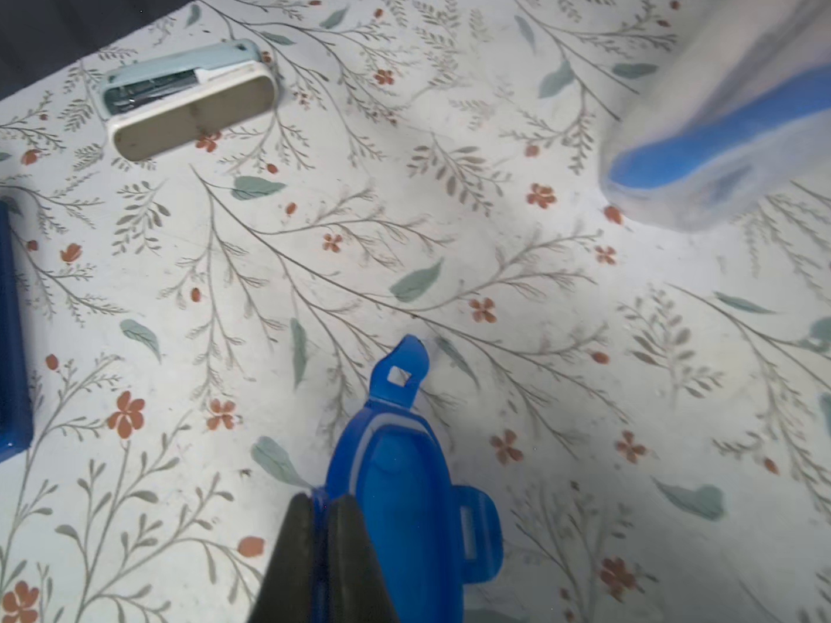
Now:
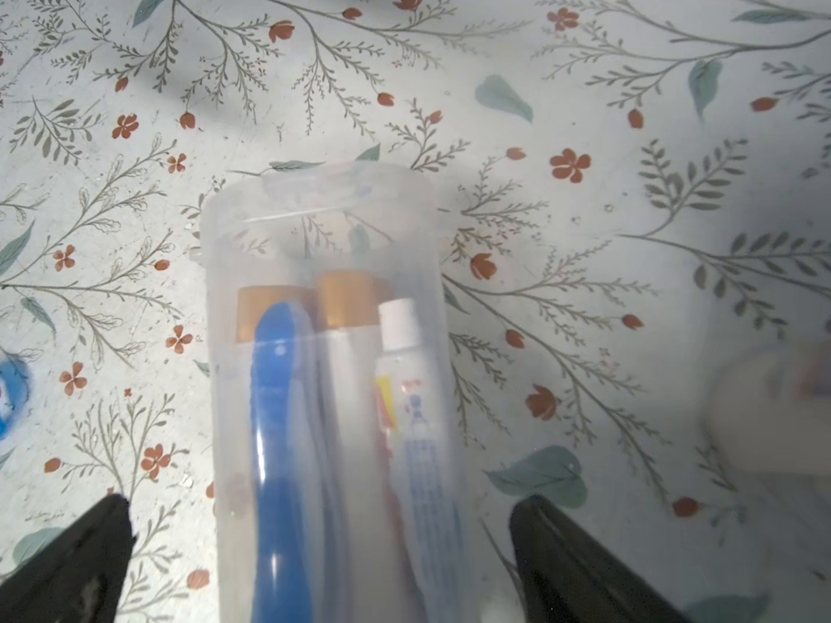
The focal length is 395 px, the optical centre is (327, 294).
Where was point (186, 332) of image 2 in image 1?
[634, 439]
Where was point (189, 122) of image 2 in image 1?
[611, 216]
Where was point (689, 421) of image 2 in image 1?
out of view
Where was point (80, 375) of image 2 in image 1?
[513, 444]
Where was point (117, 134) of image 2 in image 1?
[531, 201]
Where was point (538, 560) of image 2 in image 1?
on the gripper
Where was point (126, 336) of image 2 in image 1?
[564, 419]
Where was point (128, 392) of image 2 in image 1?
[572, 483]
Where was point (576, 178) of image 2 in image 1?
out of view
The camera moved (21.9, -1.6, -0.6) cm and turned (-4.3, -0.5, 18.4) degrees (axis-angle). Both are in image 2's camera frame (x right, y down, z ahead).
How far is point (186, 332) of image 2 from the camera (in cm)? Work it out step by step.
In image 1: (634, 439)
Lens distortion: small
Without the rotation = (634, 439) rotated by (4.3, 0.5, -18.4) degrees = (660, 305)
Disparity in x = 660 - 186 = 474 px
Pixels from centre = 660 - 327 = 333 px
Depth = (focal length * move right - pixels from centre * move ahead) / disparity = (395 * 21.9 - 333 * (-0.6)) / 474 = (8650.5 - (-199.8)) / 474 = 8850.3 / 474 = 18.7 cm
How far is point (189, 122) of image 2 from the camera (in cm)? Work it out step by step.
In image 1: (611, 216)
Lens distortion: small, but non-square pixels can throw off triangulation
Depth by eye ~ 22.4 cm
